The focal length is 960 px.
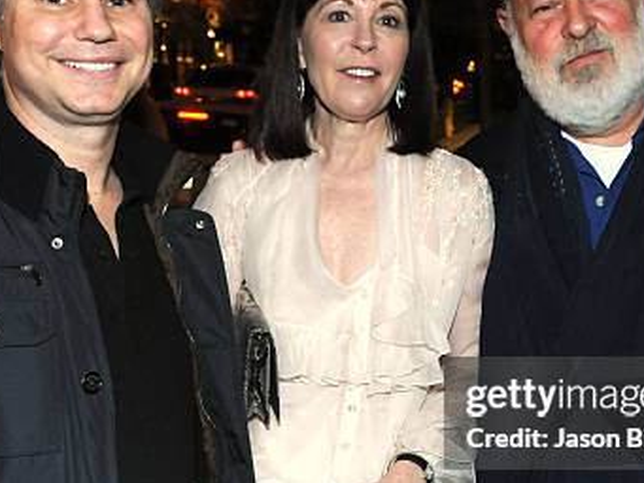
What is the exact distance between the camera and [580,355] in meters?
2.17

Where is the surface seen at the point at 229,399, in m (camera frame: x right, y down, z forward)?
(-0.21, 0.35, 2.13)

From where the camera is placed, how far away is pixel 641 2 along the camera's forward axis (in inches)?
98.3

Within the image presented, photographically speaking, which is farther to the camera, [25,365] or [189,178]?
[189,178]

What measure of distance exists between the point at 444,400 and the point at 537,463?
0.32m

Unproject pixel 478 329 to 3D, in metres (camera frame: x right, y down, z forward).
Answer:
(0.42, 0.23, 2.53)

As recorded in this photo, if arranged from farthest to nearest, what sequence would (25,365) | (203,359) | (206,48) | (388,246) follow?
(206,48) > (388,246) > (203,359) > (25,365)

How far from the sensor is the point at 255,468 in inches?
95.1

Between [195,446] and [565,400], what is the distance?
34.0 inches

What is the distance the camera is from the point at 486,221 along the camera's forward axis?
2.48m

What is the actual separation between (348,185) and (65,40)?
0.94 meters

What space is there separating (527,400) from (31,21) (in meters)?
1.41

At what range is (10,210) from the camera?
185 centimetres

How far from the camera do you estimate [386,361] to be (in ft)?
7.97

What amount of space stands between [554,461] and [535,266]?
459 mm

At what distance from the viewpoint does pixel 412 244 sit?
250cm

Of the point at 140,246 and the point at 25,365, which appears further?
the point at 140,246

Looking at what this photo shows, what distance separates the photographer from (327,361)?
7.93ft

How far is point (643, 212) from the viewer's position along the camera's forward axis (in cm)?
216

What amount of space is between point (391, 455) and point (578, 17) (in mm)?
1202

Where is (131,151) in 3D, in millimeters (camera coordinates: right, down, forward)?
(-451, -212, 2278)

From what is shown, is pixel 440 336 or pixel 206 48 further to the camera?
pixel 206 48

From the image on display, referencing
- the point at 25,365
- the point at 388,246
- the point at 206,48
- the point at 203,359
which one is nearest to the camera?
the point at 25,365
